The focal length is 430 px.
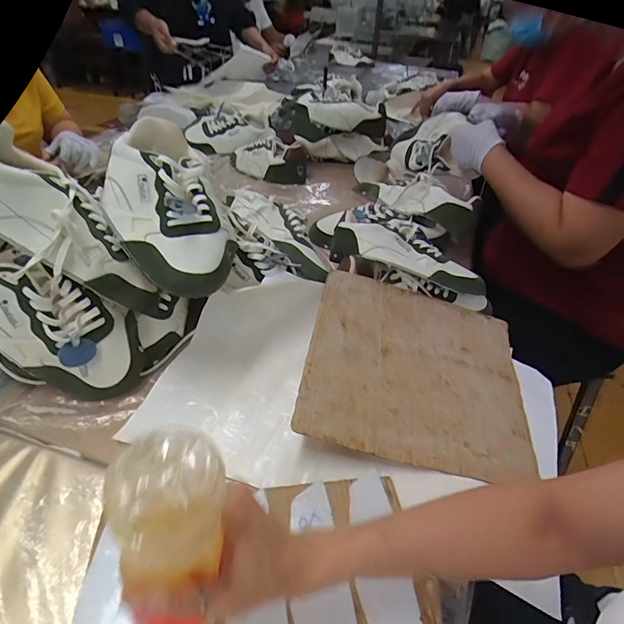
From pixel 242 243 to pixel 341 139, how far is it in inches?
27.35

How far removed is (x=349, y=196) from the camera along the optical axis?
99.7 cm

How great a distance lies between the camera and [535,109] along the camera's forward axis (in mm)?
1289

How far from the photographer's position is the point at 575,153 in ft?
2.28

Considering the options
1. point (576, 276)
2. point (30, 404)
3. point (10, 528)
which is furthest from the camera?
point (576, 276)

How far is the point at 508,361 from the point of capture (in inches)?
23.81

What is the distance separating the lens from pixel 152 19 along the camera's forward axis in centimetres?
129.0

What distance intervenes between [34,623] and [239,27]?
197.1 cm

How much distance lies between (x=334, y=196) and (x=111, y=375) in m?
0.68

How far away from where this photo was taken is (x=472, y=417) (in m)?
0.52

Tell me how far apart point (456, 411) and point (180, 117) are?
1.20m

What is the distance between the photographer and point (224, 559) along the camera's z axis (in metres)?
0.27

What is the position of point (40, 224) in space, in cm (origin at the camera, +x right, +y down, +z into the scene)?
(-27.5, -8.8, 43.4)

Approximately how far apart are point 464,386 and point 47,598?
0.48 meters

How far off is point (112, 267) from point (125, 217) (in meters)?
0.06

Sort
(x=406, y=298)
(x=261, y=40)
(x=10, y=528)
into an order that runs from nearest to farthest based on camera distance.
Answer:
(x=10, y=528)
(x=406, y=298)
(x=261, y=40)

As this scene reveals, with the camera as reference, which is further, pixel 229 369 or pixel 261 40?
pixel 261 40

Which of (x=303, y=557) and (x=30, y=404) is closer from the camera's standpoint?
(x=303, y=557)

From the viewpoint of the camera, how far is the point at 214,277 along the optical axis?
0.50 meters

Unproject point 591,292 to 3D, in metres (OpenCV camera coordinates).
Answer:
(0.510, -0.035, 0.782)

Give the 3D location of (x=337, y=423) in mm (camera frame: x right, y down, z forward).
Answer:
(28, 123, 471)

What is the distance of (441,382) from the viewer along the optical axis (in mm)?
548

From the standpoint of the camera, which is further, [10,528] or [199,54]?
[199,54]
